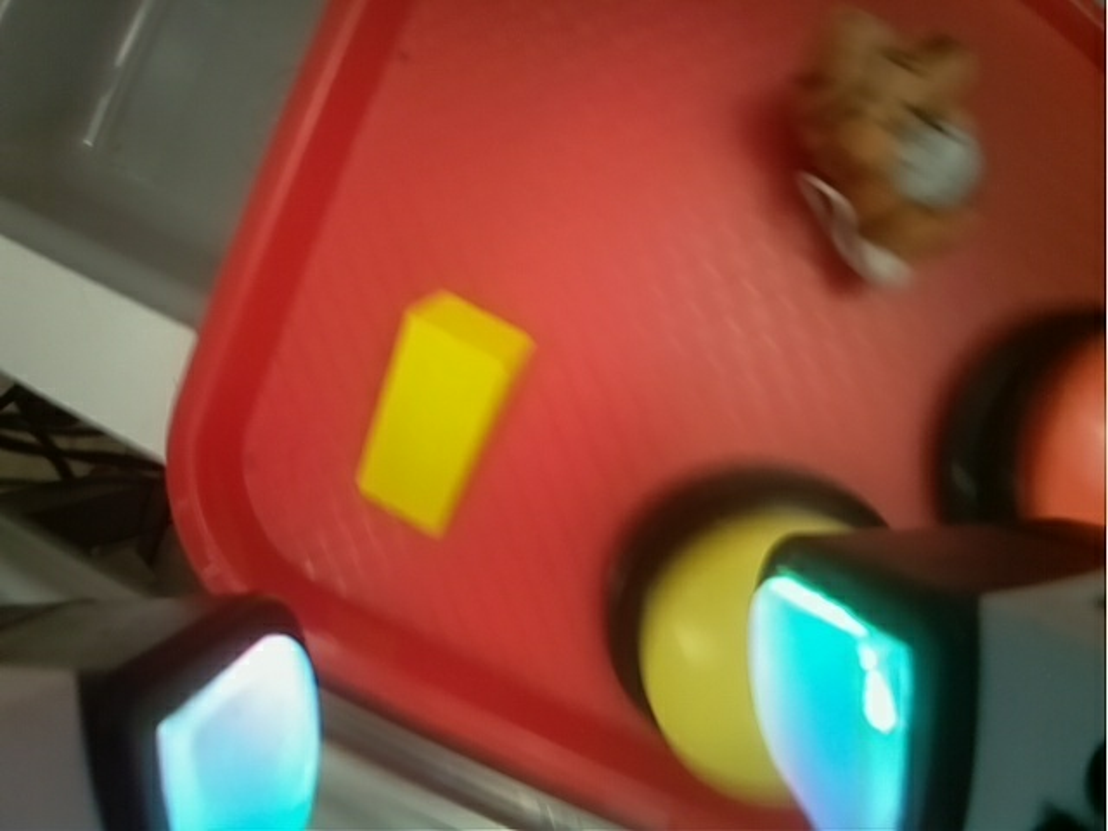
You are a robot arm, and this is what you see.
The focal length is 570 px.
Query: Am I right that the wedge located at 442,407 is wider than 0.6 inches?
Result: yes
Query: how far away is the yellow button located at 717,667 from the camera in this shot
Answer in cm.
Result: 13.1 centimetres
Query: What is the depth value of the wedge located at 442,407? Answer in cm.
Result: 15.3 centimetres
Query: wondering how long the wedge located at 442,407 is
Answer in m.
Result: 0.065 metres
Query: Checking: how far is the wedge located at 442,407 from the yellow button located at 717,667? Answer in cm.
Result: 9.3 centimetres
